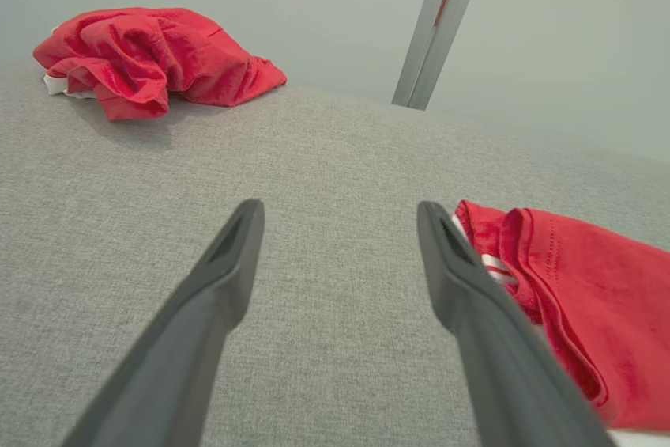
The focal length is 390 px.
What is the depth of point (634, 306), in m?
0.218
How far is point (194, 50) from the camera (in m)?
0.311
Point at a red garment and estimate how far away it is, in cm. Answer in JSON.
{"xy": [133, 53], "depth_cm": 28.1}
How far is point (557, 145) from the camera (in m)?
0.472
